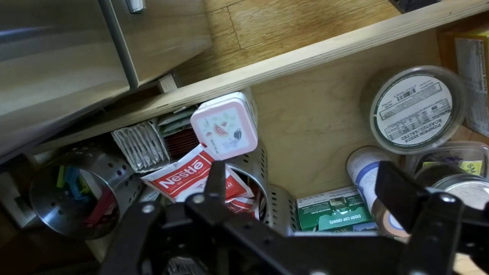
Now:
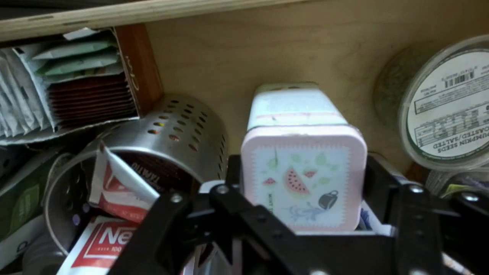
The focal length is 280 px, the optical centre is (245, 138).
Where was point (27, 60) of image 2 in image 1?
[155, 126]
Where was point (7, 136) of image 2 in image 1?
[145, 167]
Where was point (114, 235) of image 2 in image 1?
hidden
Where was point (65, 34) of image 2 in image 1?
[174, 111]
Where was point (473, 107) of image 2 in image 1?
[422, 110]
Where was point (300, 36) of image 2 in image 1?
[302, 79]
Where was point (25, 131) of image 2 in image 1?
[154, 163]
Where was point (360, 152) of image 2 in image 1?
moved
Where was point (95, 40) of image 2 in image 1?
[187, 111]
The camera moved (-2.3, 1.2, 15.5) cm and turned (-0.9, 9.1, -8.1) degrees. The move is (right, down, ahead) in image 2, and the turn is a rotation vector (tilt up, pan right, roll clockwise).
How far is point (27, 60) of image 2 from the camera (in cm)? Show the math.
In image 1: (155, 126)
Lens distortion: small
Without the rotation = (155, 126) rotated by (0.9, -9.1, 8.1) degrees = (106, 104)
Shift in x = 106 - 27 = 79 px
Pixels from centre = 106 - 245 = -139 px
Depth = (focal length · move right - pixels from centre · move ahead) / shift = (280 · (-2.3) - (-139) · 15.5) / 79 = (-644 - (-2154.5)) / 79 = 1510.5 / 79 = 19.1 cm
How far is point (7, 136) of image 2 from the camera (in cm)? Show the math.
In image 1: (145, 167)
Lens distortion: small
Without the rotation = (145, 167) rotated by (0.9, -9.1, 8.1) degrees = (89, 146)
Shift in x = 89 - 7 = 82 px
Pixels from centre = 89 - 245 = -156 px
Depth = (focal length · move right - pixels from centre · move ahead) / shift = (280 · (-2.3) - (-156) · 15.5) / 82 = (-644 - (-2418)) / 82 = 1774 / 82 = 21.6 cm
